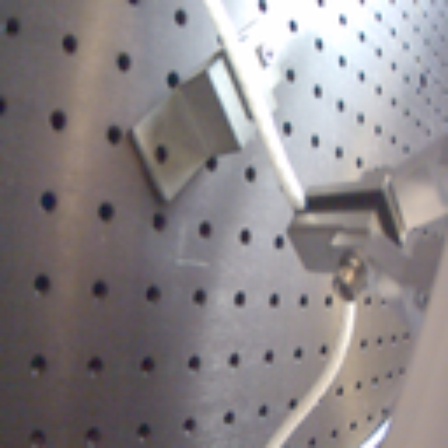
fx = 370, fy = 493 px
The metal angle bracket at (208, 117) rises 0.029m from the tabletop.
